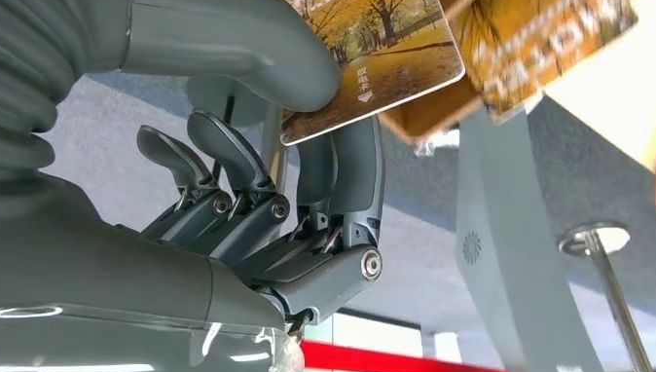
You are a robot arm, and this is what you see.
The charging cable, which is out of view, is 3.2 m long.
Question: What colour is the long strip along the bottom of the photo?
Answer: The strip is red.

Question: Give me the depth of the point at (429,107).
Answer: 7.1 inches

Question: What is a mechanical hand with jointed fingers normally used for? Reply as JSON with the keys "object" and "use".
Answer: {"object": "robotic hand", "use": "grasping and handling objects"}

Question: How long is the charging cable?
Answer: The charging cable is 3.2 m long.

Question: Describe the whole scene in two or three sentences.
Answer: A robotic hand with jointed fingers is holding a thin card with a picture of trees on it. Behind it are a box-like object with a similar autumn picture, a pale upright panel and a metal pole with a round end. The view is tilted, and a bright red strip runs along the bottom.

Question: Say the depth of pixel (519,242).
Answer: 41.3 inches

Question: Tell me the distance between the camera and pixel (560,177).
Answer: 66.5 inches

